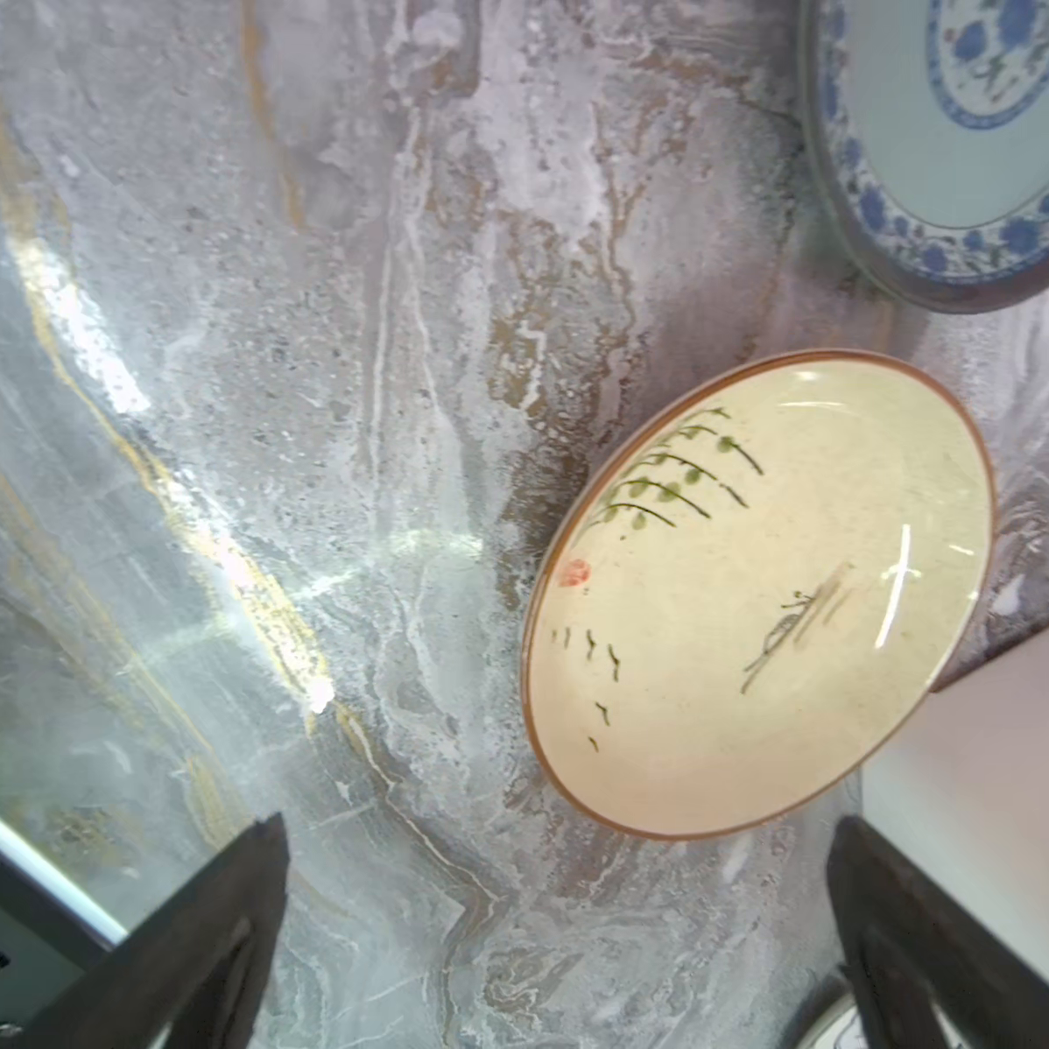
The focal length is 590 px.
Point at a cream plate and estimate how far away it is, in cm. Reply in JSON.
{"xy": [762, 599], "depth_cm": 23.0}
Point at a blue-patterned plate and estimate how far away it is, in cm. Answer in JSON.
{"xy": [998, 135], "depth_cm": 18.5}
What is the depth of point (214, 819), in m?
0.204
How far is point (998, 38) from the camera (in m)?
0.174
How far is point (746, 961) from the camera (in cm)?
34.7
